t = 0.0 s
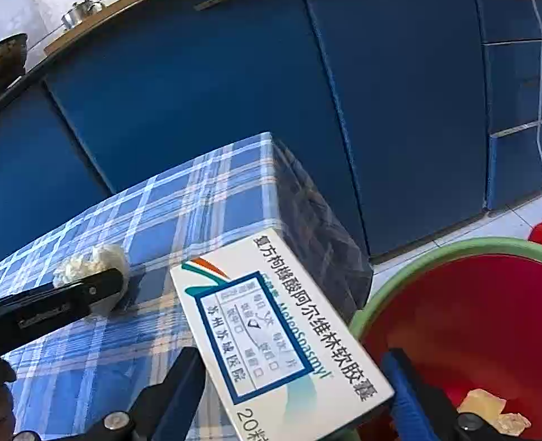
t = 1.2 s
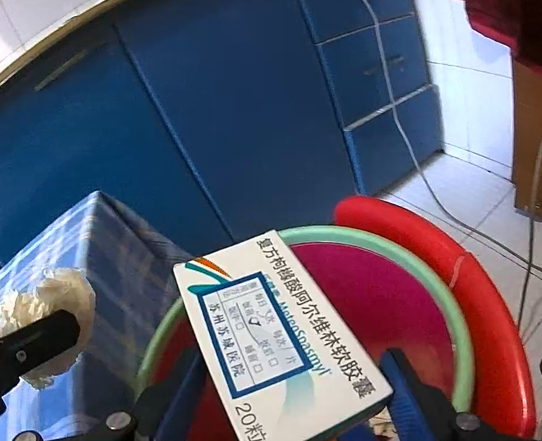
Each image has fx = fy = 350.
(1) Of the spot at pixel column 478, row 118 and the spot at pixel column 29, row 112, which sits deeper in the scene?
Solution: spot at pixel column 478, row 118
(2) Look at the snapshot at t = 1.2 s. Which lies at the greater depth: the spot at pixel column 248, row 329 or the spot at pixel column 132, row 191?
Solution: spot at pixel column 132, row 191
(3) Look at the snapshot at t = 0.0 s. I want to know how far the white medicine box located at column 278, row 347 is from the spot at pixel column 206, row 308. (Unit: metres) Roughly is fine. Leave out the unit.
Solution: 0.03
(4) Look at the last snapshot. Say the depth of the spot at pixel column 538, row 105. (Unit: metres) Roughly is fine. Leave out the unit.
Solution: 0.56
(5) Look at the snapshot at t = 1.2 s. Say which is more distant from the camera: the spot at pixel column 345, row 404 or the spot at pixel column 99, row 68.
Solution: spot at pixel column 99, row 68
